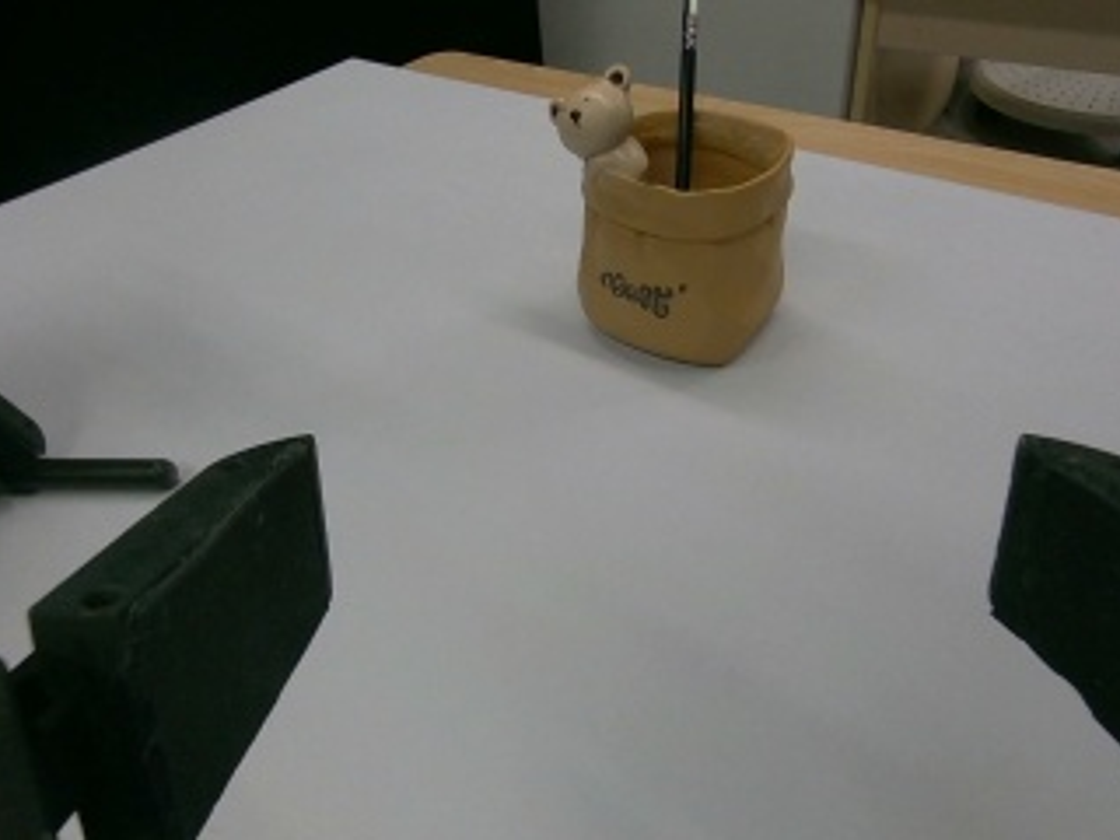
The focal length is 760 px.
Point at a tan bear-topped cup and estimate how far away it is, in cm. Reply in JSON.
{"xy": [680, 250], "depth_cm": 27.0}
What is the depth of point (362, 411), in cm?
30.8
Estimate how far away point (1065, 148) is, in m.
1.653
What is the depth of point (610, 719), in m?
0.203
